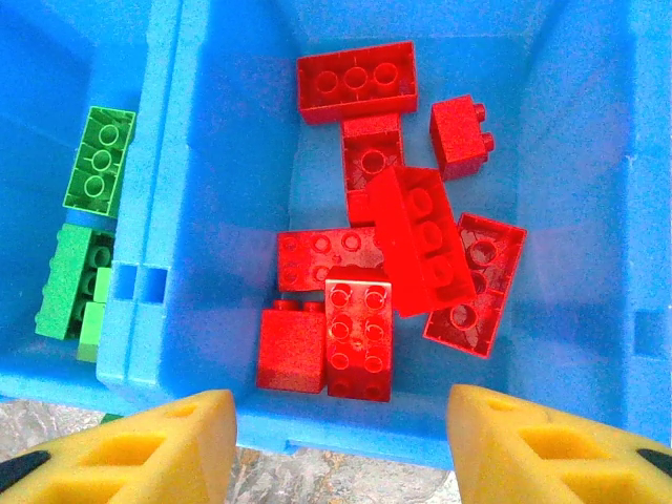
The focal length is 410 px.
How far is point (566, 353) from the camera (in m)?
0.14
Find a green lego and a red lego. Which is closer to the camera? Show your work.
Green lego: at (82, 249), depth ≈ 22.6 cm
Red lego: at (465, 326), depth ≈ 19.5 cm
Comparison: 19.5 < 22.6
Closer to the camera: red lego
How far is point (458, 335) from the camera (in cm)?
19.8
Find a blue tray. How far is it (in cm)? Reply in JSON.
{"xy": [227, 170], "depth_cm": 16.2}
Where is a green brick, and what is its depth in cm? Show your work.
Pixel: (95, 188)
Edge pixels: (89, 211), (112, 109)
Size in the image = √((112 − 89)² + (211 − 109)²) = 105 px
Physical size ≈ 6.3 cm
Distance from the camera = focal length × physical size / size in the image = 410 × 6.3 / 105 = 24.6 cm
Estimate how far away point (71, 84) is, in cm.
26.3
